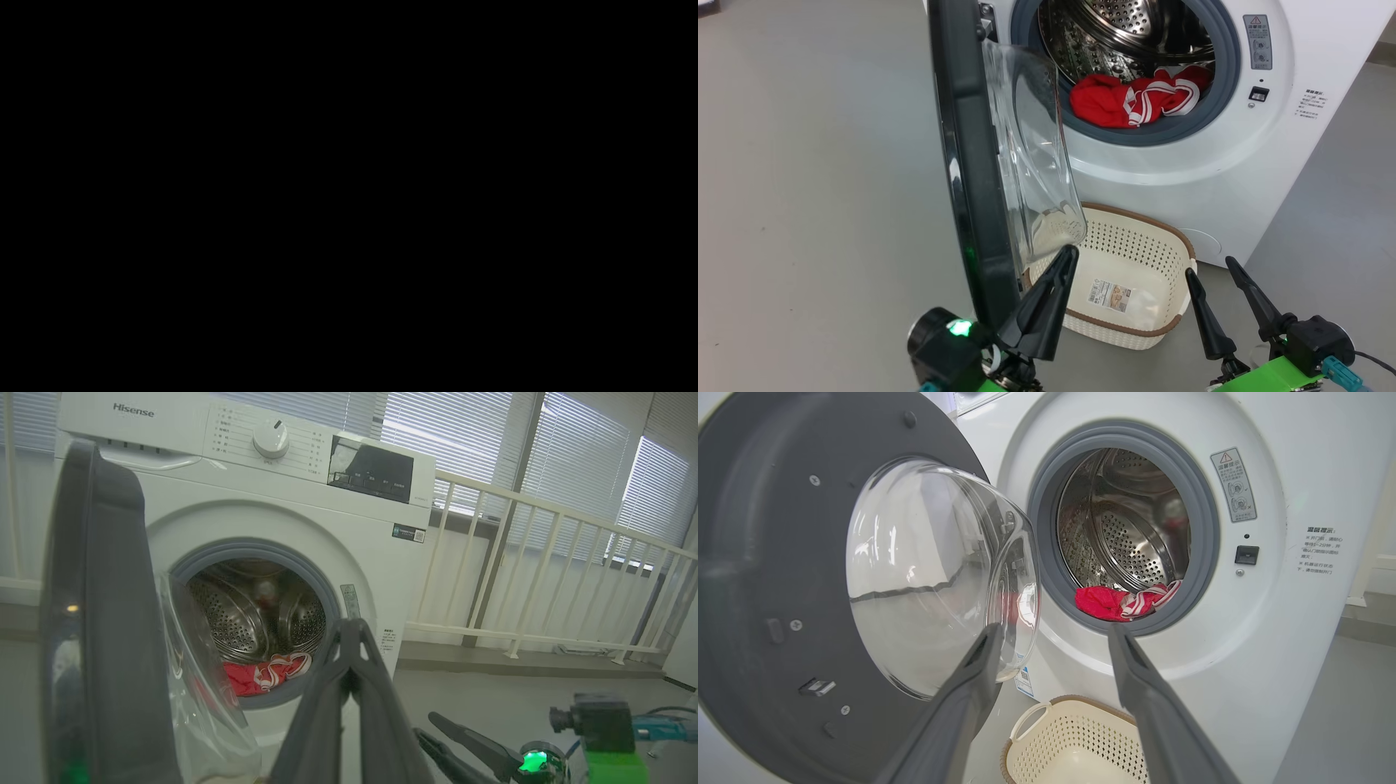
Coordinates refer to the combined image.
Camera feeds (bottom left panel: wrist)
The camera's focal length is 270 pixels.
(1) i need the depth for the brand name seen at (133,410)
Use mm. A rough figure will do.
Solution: 353 mm
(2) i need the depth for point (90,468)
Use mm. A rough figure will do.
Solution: 125 mm
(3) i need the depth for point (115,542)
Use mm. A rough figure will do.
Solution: 119 mm
